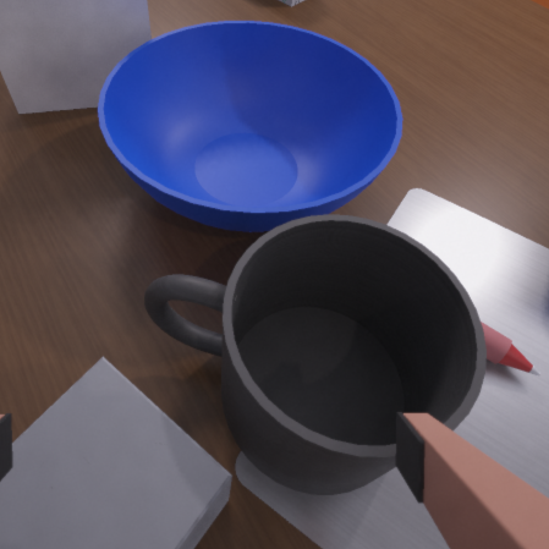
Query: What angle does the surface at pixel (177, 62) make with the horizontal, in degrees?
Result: approximately 66 deg
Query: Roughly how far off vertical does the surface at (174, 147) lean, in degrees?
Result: approximately 54 deg
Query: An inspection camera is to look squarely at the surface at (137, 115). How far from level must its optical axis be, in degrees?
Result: approximately 33 deg
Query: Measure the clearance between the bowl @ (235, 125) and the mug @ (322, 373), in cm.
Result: approximately 1.9 cm
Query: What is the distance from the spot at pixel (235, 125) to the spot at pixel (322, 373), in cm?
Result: approximately 18.6 cm
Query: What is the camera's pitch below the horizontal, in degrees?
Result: approximately 58 deg
